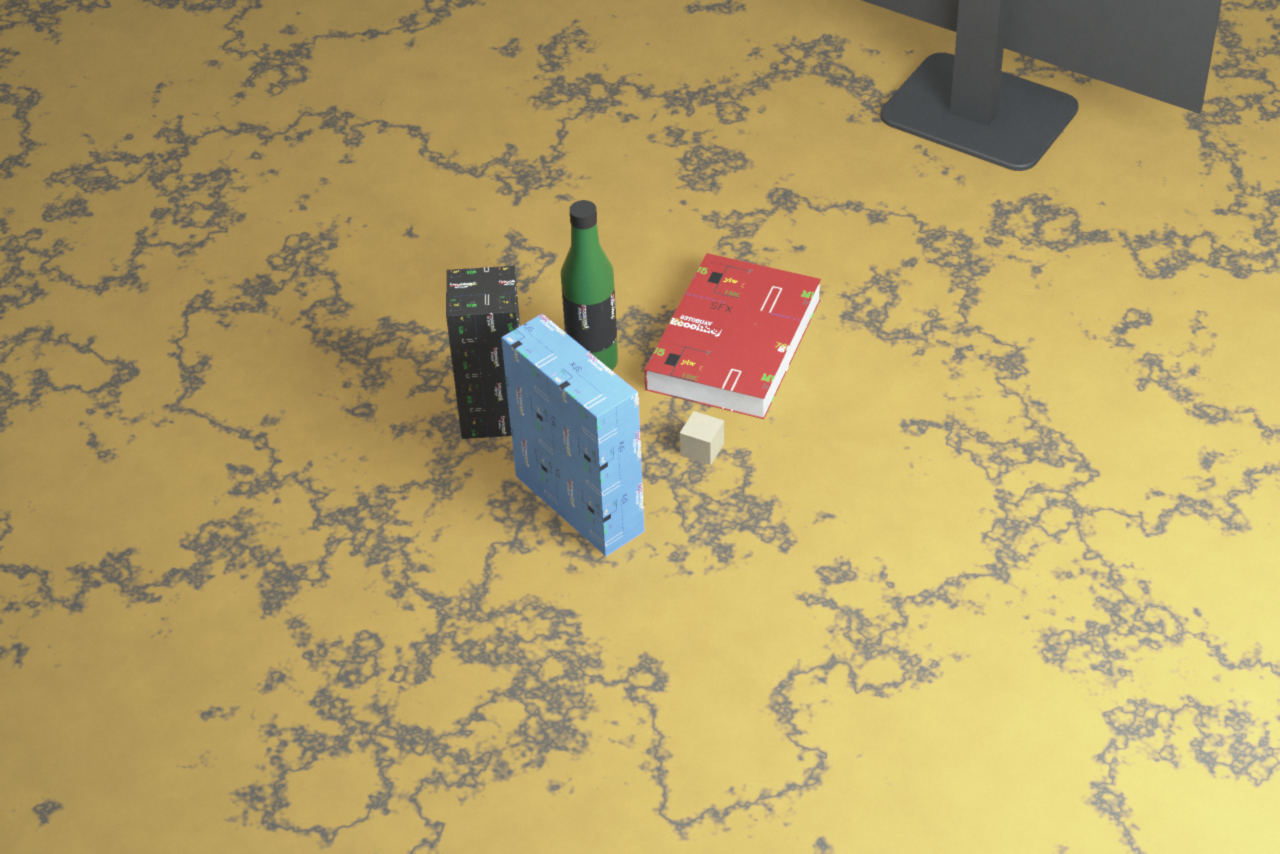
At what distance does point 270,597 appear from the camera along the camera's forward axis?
244.9cm

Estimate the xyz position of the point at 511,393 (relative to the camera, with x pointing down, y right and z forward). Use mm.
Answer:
(-36, -138, 2456)

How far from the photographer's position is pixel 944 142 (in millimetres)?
2931

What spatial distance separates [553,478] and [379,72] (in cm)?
84.5

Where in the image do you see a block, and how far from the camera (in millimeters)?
[702, 438], 2541 millimeters

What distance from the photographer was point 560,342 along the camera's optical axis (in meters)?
2.396

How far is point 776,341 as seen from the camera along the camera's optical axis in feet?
8.692

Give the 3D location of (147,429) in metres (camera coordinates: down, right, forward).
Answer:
(0.003, -0.564, 2.630)

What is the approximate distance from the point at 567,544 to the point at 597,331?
270 millimetres

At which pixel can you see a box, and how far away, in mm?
(480, 345), 2499 mm

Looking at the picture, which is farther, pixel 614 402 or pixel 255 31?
pixel 255 31

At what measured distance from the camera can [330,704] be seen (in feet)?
7.700

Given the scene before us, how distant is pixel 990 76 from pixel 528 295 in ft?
2.146

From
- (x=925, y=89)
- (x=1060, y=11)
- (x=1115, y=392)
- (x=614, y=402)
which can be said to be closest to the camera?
(x=614, y=402)

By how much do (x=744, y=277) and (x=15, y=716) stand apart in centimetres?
97.5

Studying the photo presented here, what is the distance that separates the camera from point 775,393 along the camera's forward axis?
263.7 cm

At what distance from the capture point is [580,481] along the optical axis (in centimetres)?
242.8

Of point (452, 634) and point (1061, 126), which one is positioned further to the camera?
point (1061, 126)

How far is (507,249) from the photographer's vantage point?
282.7 centimetres
